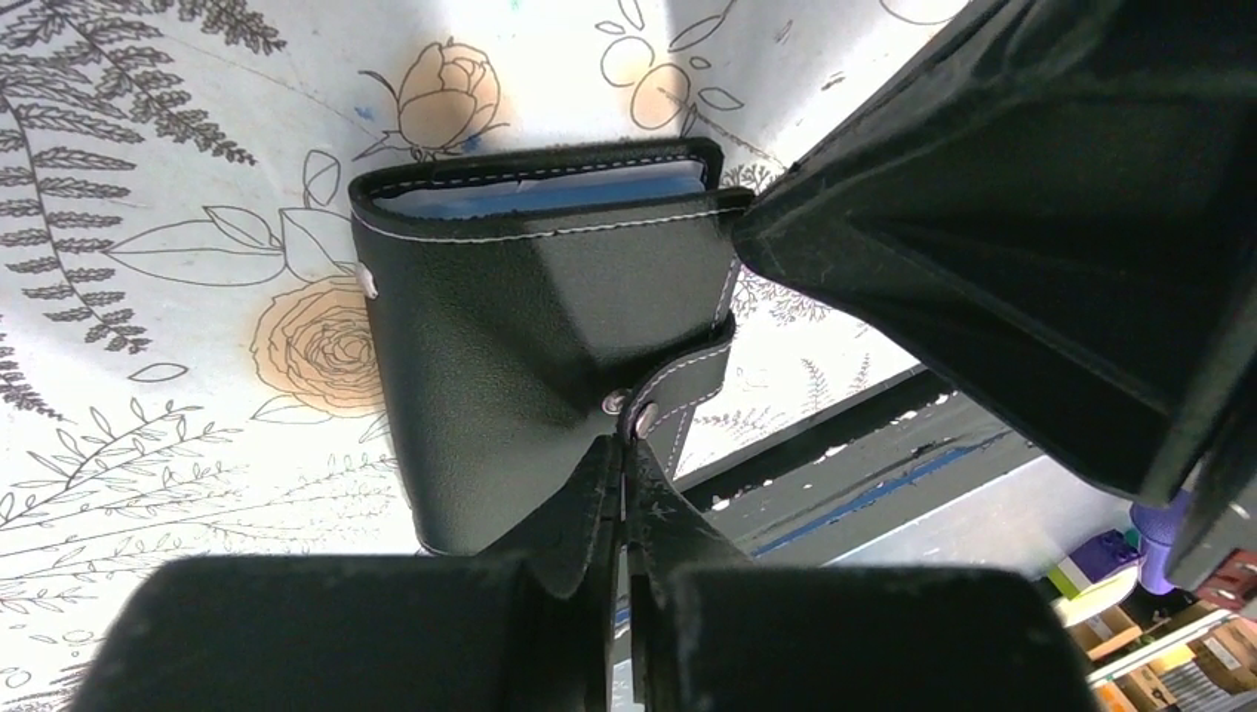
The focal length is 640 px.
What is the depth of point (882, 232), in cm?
9.5
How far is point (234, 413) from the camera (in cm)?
13.5
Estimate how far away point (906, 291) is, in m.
0.103
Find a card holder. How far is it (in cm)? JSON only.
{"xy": [547, 312], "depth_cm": 12.2}
